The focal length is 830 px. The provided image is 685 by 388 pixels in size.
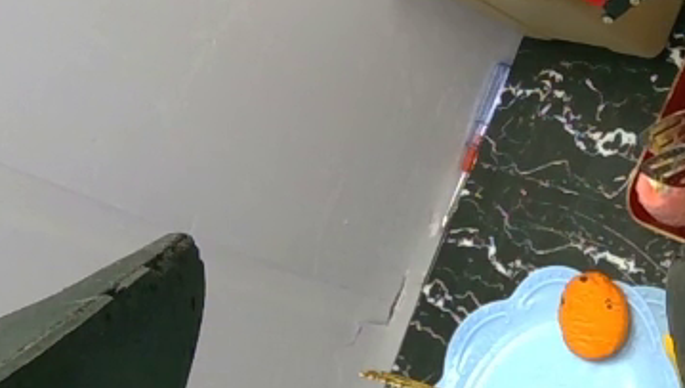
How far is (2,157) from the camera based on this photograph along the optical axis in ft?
2.282

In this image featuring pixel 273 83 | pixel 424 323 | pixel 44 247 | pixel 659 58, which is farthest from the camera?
pixel 424 323

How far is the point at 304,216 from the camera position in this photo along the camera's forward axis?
31.85 inches

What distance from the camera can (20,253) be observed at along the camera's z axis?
0.714 metres

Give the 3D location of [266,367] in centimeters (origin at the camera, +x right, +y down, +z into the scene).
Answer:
(-7.1, 16.7, 82.1)

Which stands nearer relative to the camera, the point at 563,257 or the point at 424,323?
the point at 563,257

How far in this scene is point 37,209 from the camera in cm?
71.3

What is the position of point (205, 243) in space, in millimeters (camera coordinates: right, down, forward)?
(-122, 44, 775)

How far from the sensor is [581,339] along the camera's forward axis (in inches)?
15.38

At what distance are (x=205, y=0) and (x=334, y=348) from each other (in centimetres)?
36.3

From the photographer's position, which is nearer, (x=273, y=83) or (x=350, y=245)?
(x=273, y=83)

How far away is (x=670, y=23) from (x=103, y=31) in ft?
1.550

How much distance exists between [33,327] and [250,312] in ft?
2.326

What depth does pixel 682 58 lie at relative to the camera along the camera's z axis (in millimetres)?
651

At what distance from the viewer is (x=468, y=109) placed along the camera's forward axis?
858 millimetres

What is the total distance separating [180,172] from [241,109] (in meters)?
0.078

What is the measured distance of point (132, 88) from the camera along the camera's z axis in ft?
2.377

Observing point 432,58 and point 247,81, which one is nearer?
point 247,81

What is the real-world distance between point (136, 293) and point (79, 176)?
0.627 m

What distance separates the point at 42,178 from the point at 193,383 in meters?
0.232

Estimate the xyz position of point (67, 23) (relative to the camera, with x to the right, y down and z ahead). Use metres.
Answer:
(-0.221, -0.139, 0.695)

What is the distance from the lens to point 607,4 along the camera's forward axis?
412mm

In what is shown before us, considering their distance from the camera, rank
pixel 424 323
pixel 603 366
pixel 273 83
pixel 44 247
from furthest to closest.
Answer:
pixel 424 323 → pixel 273 83 → pixel 44 247 → pixel 603 366
